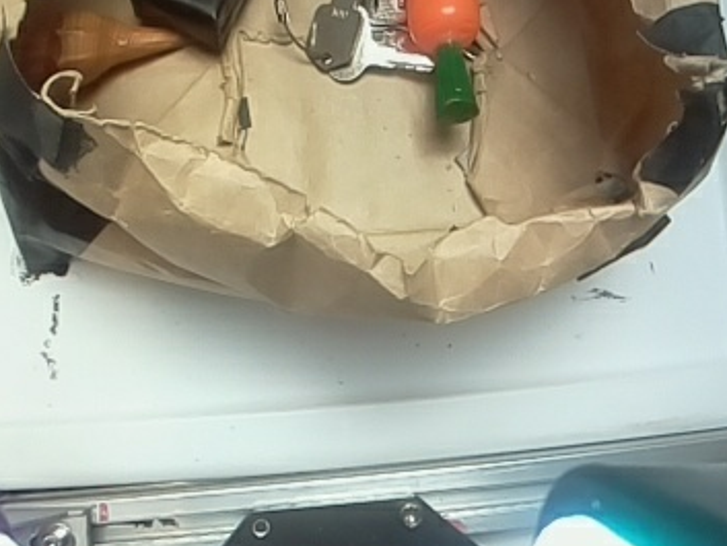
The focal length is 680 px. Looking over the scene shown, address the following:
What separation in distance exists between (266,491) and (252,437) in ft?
0.078

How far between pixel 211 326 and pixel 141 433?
0.055m

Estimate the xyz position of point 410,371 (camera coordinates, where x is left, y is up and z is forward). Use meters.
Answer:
(-0.021, -0.042, 0.298)

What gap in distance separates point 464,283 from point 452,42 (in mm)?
135

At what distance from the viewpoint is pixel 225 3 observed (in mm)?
276

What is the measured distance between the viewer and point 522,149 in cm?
31.2

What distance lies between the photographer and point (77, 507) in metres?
0.275

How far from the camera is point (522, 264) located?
197 millimetres

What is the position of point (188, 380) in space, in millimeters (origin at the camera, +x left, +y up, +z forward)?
(75, -46, 287)

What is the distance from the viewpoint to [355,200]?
0.994 feet

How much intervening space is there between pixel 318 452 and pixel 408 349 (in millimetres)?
59

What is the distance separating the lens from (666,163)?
195 millimetres

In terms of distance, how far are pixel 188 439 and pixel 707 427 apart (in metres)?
0.226

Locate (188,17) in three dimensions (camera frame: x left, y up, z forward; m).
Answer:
(0.072, 0.107, 0.277)

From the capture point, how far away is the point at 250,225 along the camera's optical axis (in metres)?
0.179

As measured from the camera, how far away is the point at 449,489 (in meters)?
0.295

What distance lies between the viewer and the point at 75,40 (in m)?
0.267
